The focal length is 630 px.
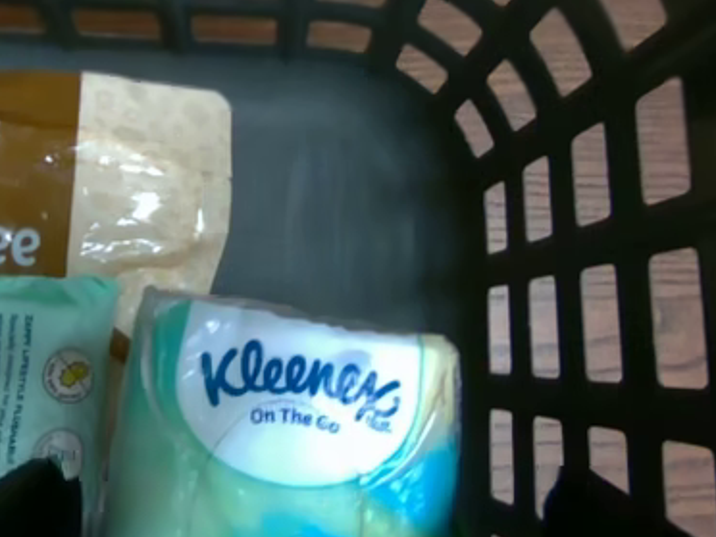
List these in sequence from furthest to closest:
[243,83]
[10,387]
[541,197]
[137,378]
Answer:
[243,83] → [541,197] → [10,387] → [137,378]

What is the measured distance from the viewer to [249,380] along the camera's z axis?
0.297ft

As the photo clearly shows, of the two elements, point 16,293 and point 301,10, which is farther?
point 301,10

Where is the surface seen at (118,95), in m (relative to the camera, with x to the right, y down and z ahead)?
(-0.069, -0.050, 0.175)

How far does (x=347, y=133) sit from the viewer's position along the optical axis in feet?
0.693

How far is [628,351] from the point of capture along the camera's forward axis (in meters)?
0.136

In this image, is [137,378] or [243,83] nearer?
[137,378]

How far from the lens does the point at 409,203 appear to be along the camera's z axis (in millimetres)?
213

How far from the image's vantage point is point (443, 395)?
0.096 meters

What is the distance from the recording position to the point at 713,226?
4.59 inches

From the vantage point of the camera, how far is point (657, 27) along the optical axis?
12.6cm

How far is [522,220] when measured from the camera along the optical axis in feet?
0.588

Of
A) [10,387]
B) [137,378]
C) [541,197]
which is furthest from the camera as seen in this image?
[541,197]

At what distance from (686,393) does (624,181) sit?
0.045 meters

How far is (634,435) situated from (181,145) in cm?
13.7

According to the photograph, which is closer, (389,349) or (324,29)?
(389,349)

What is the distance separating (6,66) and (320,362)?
150 mm

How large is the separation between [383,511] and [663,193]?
8.4 centimetres

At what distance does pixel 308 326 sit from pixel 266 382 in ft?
0.035

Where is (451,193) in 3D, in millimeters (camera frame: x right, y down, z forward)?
(30, -25, 210)

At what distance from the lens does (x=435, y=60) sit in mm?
189

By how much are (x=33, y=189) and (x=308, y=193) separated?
85 millimetres

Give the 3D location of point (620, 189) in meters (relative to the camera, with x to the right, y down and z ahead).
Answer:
(0.056, -0.017, 0.140)
